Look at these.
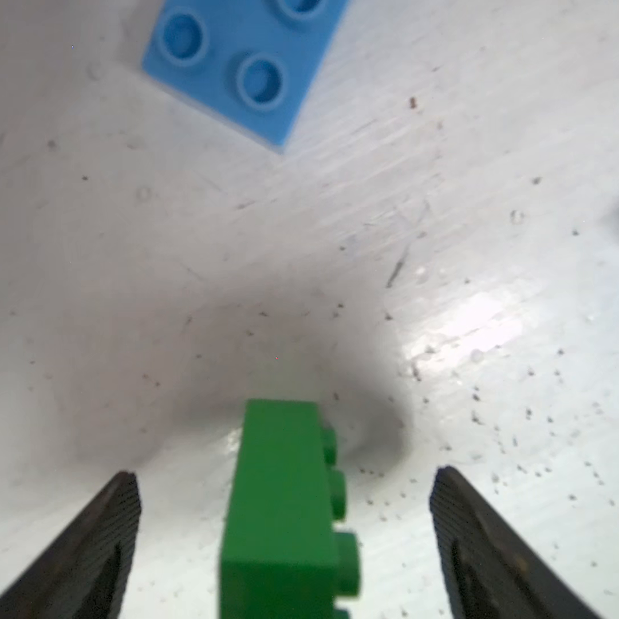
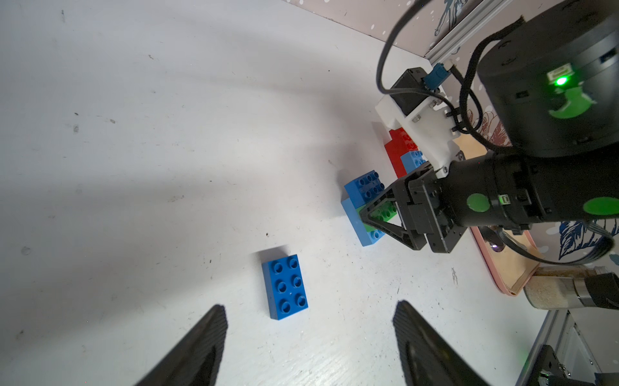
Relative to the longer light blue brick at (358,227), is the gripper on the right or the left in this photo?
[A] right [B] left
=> [B]
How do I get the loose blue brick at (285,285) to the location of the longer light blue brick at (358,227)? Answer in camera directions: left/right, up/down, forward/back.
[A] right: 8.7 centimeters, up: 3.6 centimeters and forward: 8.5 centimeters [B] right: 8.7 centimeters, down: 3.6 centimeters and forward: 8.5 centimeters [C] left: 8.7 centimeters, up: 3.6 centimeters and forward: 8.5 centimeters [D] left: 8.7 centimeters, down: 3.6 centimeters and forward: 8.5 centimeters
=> [A]
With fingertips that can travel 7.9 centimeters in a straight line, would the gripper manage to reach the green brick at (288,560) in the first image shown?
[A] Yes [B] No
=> [A]
